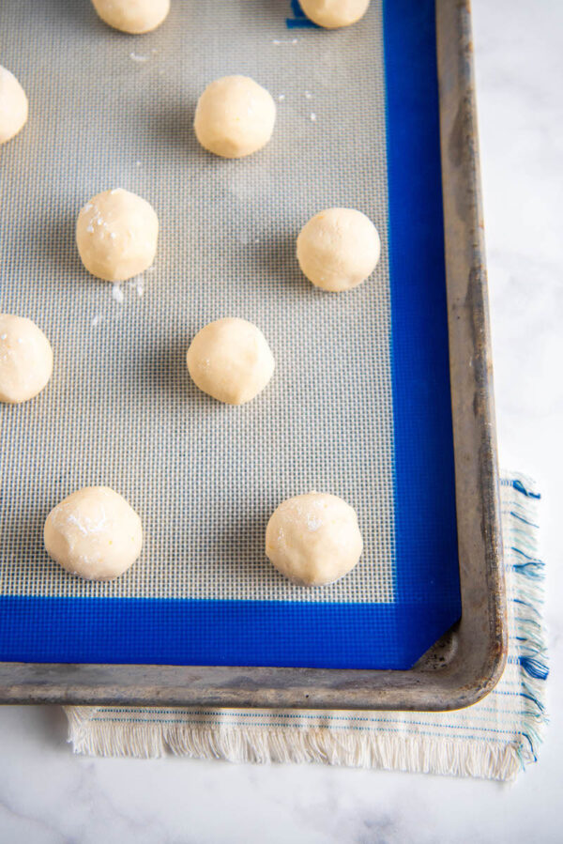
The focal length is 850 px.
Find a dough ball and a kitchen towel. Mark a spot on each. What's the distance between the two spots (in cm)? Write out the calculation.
Dough ball: pixel (94, 533), depth ≈ 29.0 cm
Kitchen towel: pixel (370, 733), depth ≈ 31.5 cm
Offset across the image ≈ 12.4 cm
Depth offset = 31.5 - 29.0 = 2.5 cm
Straight-line distance = √(offset across the image² + depth offset²) = √(12.4² + 2.5²) = 12.6 cm
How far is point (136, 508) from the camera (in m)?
0.310
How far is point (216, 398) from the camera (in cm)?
31.3
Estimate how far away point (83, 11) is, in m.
0.344
